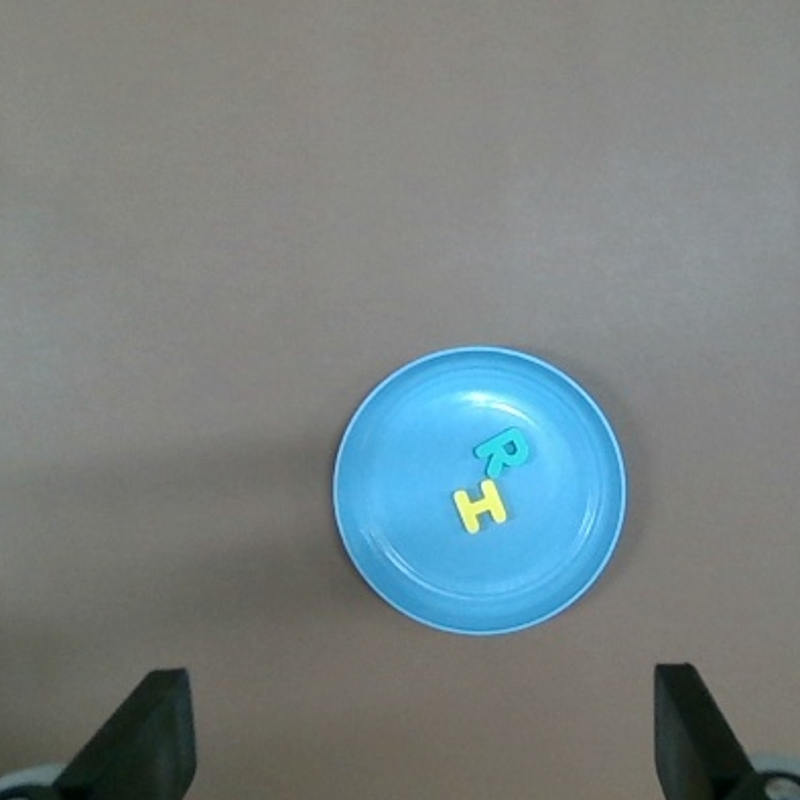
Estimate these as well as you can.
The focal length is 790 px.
How far the fingers are from the blue plate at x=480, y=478 in millimeters?

Approximately 383 mm.

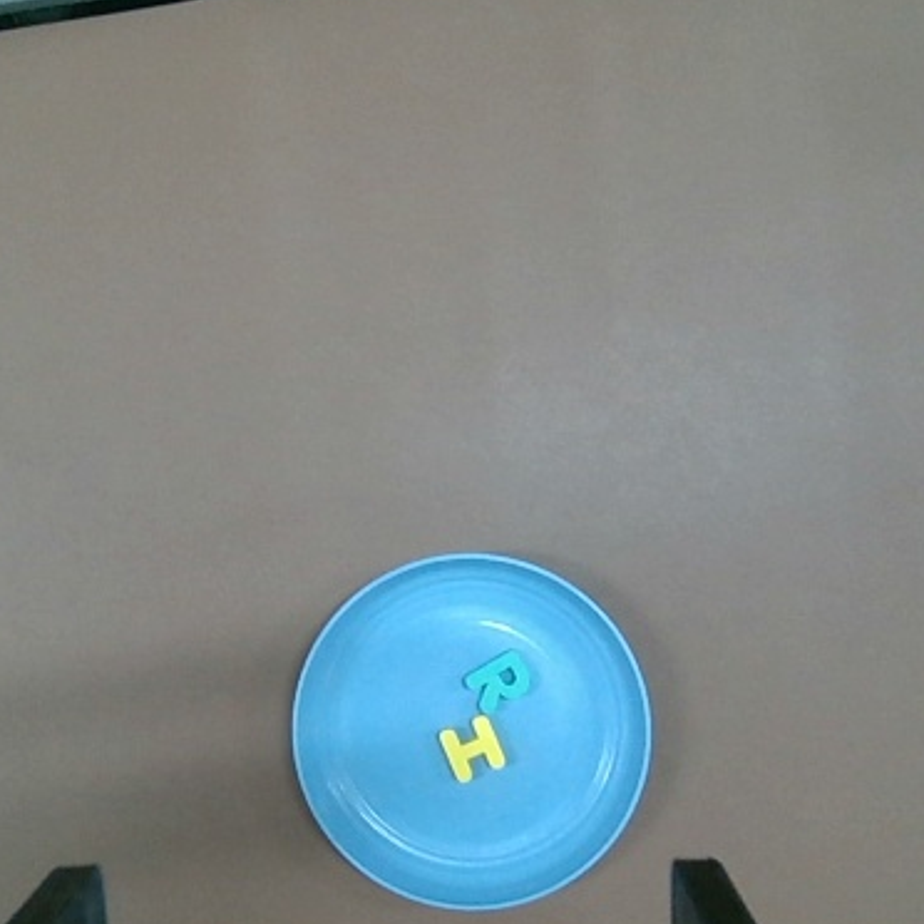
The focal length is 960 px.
How far the fingers are from the blue plate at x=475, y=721 in millimeters?

Approximately 382 mm.

